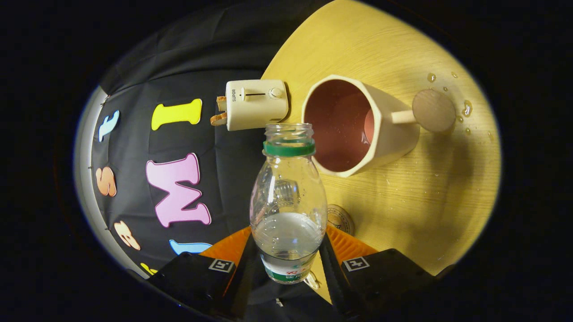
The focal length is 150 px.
**Measure how far the cream toaster at [256, 104] and pixel [200, 135] are from each other.**
Approximately 0.433 metres.

**From the camera, how far is the cream toaster at [256, 104]?**
That's 0.302 metres.

**I'm wondering how far pixel [258, 161] is from the wooden desk at [402, 210].**
Close to 0.590 metres.

**what is distance of the wooden desk at [402, 210] to the camera**
Looks like 0.140 metres.

**Pixel [199, 200] to pixel [377, 70], how far?**
It comes to 0.723 metres.

**From the camera, how far is pixel [281, 64]?**
I'd say 0.374 metres.

